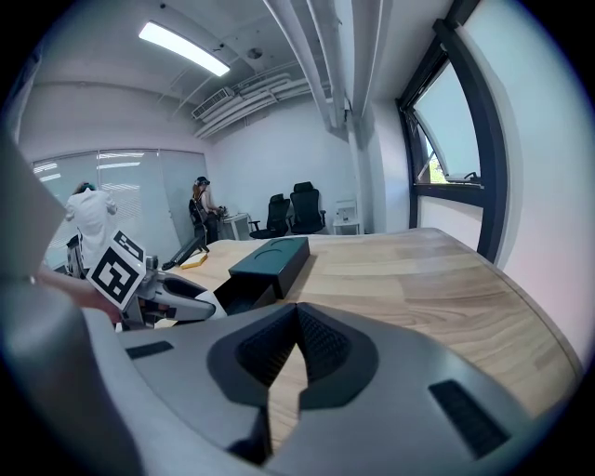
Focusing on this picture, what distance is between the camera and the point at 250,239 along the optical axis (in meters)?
3.229

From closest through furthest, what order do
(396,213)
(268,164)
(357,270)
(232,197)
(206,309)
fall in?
(206,309) < (357,270) < (396,213) < (268,164) < (232,197)

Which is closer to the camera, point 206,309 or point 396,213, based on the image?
point 206,309

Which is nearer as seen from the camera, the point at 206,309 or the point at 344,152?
the point at 206,309

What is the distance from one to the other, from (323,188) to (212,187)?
270.6 centimetres

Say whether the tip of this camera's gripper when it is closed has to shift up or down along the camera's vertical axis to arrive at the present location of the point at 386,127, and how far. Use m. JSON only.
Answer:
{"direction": "up", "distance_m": 1.093}

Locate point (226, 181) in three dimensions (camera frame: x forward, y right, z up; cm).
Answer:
(293.7, -166.1, 126.2)

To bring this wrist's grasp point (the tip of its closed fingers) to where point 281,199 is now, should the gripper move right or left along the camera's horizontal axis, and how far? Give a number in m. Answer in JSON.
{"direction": "left", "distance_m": 0.308}

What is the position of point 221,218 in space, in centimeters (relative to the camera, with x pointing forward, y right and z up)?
(251.7, -147.7, 35.2)

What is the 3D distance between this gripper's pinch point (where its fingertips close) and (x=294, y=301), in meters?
0.207

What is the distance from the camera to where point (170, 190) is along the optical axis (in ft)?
6.711

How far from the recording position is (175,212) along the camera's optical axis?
2153 millimetres

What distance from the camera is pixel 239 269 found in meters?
0.333

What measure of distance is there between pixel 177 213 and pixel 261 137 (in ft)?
7.305

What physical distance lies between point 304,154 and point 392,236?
2.352 m

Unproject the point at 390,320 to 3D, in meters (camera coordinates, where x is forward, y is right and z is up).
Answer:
(0.192, 0.158, -0.143)

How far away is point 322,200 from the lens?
8.246 feet

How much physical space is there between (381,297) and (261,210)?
9.542 ft

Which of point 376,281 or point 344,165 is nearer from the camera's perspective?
point 376,281

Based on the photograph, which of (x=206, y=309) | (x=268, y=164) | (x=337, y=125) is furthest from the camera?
(x=268, y=164)

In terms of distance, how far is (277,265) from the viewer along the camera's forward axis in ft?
1.067

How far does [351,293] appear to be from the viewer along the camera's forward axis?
282mm

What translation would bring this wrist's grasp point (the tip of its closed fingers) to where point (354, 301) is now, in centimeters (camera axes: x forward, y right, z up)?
(15.1, 12.1, -7.9)

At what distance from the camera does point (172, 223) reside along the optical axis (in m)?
2.109

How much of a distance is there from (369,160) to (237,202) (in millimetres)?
2739

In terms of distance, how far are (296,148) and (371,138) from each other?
139.7 centimetres

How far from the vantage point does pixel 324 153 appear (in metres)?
2.242
